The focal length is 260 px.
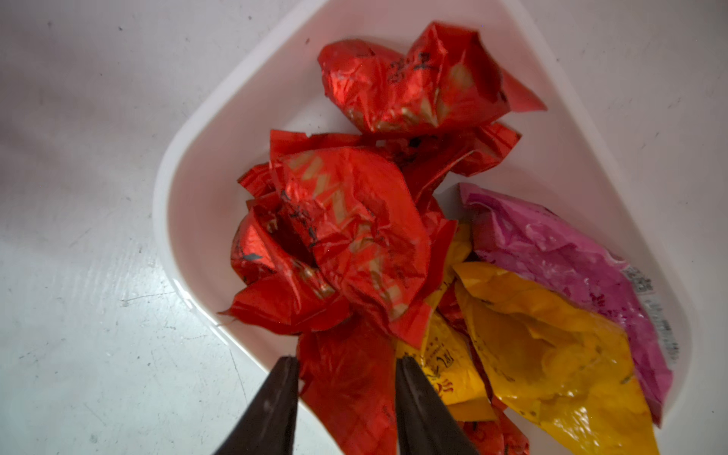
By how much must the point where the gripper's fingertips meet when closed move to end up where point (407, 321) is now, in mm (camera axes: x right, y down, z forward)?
(16, -23, -14)

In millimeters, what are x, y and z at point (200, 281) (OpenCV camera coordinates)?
(-65, 21, 108)

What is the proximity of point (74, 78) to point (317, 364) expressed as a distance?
0.195 m

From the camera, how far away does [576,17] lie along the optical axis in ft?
0.519

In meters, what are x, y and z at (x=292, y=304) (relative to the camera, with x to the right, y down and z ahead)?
(-0.024, 0.028, 0.099)

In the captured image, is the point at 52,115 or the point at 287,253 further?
the point at 52,115

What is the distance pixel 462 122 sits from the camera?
0.298 feet

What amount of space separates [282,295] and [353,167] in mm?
54

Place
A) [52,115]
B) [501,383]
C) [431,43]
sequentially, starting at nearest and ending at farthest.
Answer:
[431,43] < [501,383] < [52,115]

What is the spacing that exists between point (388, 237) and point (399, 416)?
2.21 inches

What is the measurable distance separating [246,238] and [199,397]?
14.8cm

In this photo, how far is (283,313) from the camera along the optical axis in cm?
9.9

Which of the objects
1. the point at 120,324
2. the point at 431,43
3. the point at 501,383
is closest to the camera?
the point at 431,43

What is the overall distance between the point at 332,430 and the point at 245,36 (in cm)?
18.4

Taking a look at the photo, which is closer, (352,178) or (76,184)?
(352,178)

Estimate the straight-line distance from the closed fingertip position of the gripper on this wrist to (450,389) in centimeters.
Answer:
5.8

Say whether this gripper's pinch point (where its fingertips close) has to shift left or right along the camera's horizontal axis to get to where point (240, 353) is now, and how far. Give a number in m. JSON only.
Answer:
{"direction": "left", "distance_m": 0.079}

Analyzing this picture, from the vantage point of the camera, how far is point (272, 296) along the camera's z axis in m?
0.100

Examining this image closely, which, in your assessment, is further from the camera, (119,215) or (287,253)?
(119,215)

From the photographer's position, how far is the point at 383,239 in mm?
84

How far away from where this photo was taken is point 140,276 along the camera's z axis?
0.534 feet

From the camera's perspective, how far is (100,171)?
0.493 ft

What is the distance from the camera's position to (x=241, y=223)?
0.108 m

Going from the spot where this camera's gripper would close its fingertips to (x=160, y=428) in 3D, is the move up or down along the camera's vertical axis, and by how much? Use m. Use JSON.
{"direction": "down", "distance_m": 0.084}

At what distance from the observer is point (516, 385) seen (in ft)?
0.353

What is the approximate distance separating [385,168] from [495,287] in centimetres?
7.1

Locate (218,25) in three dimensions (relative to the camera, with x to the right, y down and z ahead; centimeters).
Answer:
(-7.6, -10.6, 14.3)
